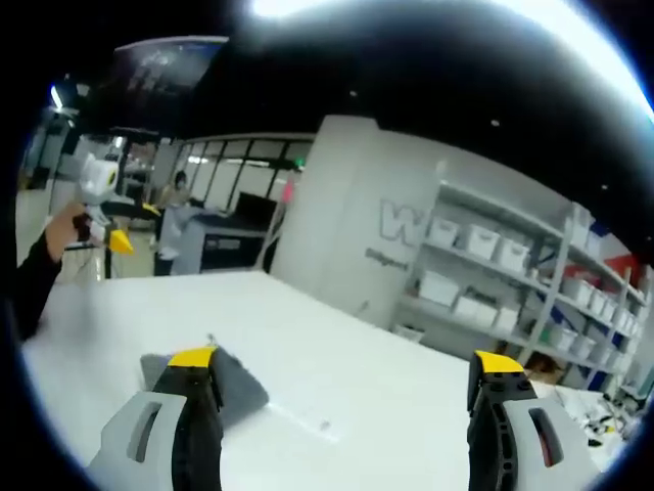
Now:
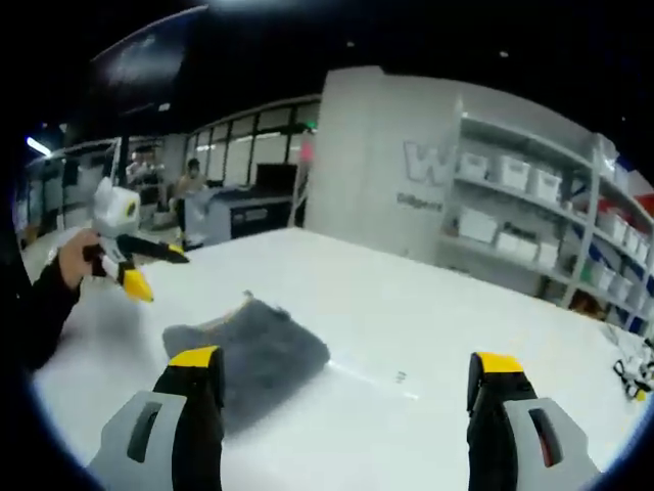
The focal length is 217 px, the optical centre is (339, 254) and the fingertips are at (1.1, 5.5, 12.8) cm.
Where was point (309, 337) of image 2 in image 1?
[254, 383]
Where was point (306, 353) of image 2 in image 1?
[249, 396]
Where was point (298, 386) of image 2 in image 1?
[241, 422]
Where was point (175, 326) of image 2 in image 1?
[148, 355]
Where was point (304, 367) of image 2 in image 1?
[246, 408]
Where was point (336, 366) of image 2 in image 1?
[274, 408]
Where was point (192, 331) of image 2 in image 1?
[163, 359]
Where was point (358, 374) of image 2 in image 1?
[291, 417]
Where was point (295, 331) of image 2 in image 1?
[245, 377]
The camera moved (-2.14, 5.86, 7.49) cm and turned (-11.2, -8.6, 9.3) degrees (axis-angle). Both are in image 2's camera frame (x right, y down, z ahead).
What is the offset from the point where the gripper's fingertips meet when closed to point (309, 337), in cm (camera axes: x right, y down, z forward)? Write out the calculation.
In image 1: (254, 383)
Lens distortion: too large to triangulate
Depth ≈ 27.7 cm
Right of the camera ≈ -4.1 cm
Down from the camera ≈ 11.1 cm
Offset = (right, down, depth) - fingertips = (-4.1, 11.1, 27.7) - (1.1, 5.5, 12.8) = (-5.2, 5.6, 14.9) cm
Between the fingers? no
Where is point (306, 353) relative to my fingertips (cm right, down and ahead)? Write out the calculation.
In image 1: (249, 396)
Lens distortion: too large to triangulate
Depth ≈ 25.7 cm
Right of the camera ≈ -4.3 cm
Down from the camera ≈ 12.7 cm
Offset = (right, down, depth) - fingertips = (-4.3, 12.7, 25.7) - (1.1, 5.5, 12.8) = (-5.4, 7.2, 12.9) cm
Between the fingers? no
